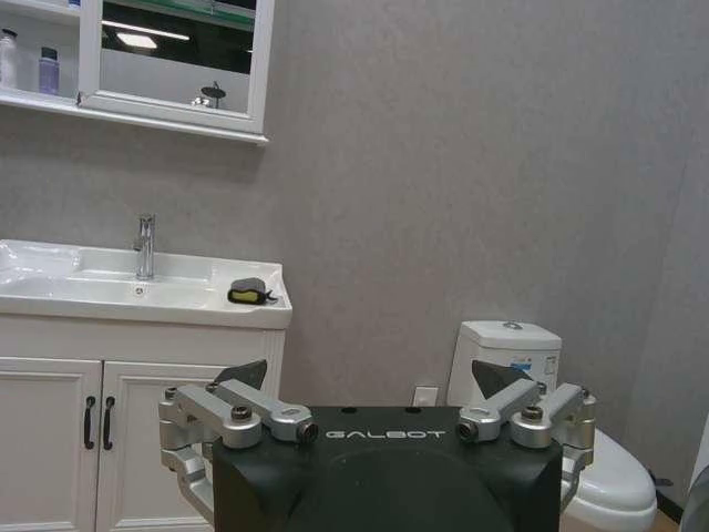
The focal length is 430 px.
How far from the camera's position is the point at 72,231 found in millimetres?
1282

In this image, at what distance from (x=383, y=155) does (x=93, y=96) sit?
86.3 cm

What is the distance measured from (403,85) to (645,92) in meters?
0.972

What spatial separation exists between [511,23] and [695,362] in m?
1.450

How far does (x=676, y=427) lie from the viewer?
5.566 feet

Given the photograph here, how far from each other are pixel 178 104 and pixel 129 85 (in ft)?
0.474

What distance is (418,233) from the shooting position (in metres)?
1.531

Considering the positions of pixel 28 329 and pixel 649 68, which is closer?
pixel 28 329

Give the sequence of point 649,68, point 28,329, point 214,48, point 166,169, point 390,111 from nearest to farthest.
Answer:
1. point 28,329
2. point 214,48
3. point 166,169
4. point 390,111
5. point 649,68

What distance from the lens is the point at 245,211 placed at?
54.56 inches

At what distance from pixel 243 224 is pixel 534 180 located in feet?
3.497

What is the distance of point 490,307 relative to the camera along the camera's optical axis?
1642mm

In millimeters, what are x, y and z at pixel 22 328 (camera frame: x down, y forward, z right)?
(122, 875, -672)

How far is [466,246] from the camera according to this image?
158.0 cm

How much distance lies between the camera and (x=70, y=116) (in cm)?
122.9

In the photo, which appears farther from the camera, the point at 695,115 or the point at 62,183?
the point at 695,115

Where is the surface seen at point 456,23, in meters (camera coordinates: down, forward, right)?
(-0.823, 1.433, 0.358)

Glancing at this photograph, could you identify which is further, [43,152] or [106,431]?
[43,152]

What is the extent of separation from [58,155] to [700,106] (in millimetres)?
2305

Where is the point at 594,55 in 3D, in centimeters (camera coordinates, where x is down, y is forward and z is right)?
(-78.1, 156.1, 89.4)

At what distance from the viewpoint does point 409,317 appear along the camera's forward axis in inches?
62.06

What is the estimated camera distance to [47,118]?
1216 mm

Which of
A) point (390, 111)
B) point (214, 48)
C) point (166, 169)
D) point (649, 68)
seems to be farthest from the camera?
point (649, 68)
